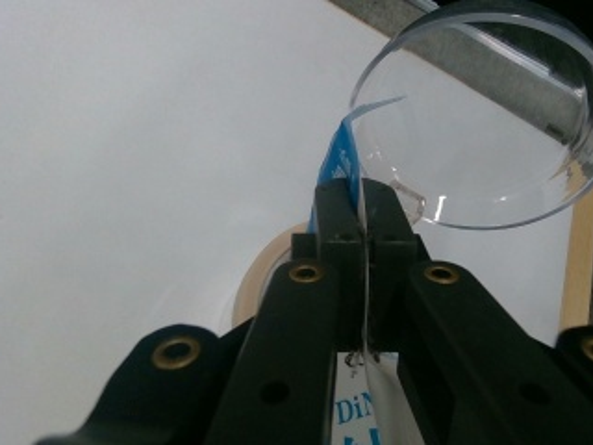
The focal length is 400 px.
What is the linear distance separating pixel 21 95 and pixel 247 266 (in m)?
0.17

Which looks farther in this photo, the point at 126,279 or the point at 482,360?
the point at 126,279

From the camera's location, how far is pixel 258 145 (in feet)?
0.89

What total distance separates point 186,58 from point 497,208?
231mm

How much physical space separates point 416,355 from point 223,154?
21.2 centimetres

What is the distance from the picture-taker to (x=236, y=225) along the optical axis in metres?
0.25

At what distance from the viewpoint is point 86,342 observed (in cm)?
20.9

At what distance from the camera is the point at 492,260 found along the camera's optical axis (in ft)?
0.95

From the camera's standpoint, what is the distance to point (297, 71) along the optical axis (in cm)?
30.2

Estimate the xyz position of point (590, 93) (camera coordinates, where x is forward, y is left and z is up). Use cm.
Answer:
(10.7, -8.3, 3.6)

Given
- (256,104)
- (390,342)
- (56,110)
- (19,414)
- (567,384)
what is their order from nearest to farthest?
1. (567,384)
2. (390,342)
3. (19,414)
4. (56,110)
5. (256,104)

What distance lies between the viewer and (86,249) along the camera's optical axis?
0.22 metres

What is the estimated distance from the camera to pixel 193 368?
0.193 ft

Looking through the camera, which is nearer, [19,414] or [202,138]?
[19,414]

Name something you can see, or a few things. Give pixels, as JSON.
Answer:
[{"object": "clear round plastic lid", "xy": [490, 115]}]

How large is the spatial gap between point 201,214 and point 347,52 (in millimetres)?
181

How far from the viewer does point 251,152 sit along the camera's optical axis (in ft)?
0.88

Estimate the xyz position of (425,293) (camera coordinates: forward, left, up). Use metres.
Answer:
(0.071, -0.023, -0.013)
